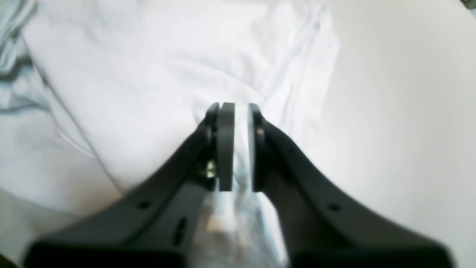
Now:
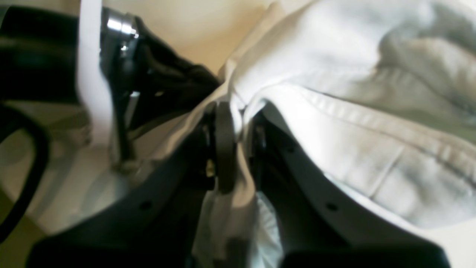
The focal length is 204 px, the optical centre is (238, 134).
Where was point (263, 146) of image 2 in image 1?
on the gripper
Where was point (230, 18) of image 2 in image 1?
out of view
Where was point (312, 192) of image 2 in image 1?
on the gripper
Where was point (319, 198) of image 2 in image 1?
on the gripper
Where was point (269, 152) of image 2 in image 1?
on the gripper
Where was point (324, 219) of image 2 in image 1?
on the gripper
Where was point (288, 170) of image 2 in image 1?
on the gripper
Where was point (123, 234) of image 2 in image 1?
on the gripper
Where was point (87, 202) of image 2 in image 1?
out of view
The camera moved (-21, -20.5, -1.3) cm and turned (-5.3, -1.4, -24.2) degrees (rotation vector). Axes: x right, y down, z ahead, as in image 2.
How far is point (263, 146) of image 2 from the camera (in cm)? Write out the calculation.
In image 1: it moves with the camera, so can't triangulate
Depth by eye ≈ 8.9 cm
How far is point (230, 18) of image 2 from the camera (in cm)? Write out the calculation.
In image 1: out of view, so can't triangulate
Depth by eye ≈ 22.1 cm
